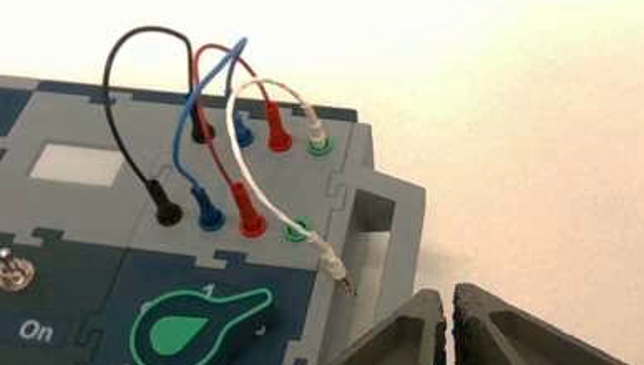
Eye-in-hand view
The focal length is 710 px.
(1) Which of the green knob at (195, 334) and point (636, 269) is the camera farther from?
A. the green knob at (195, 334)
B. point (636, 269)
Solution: B. point (636, 269)
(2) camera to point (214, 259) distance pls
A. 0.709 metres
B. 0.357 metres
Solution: B. 0.357 metres
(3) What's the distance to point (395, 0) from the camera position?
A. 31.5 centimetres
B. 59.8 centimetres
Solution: B. 59.8 centimetres
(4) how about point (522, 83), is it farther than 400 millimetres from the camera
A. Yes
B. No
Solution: A. Yes
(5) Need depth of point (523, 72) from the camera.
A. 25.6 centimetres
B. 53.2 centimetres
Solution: B. 53.2 centimetres
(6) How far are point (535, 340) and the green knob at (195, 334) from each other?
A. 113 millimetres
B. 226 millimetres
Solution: B. 226 millimetres
